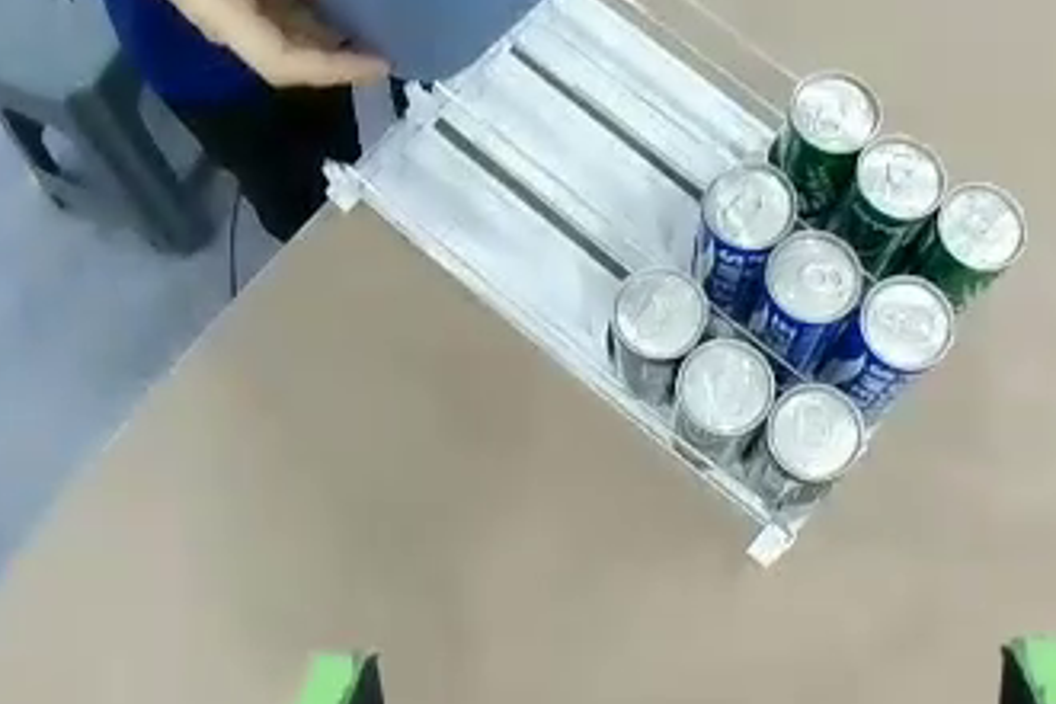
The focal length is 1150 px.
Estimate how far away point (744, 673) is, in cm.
67.8
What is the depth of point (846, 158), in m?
0.637
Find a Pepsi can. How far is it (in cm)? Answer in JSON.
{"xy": [814, 273], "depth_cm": 60.5}
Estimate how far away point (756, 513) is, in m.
0.693
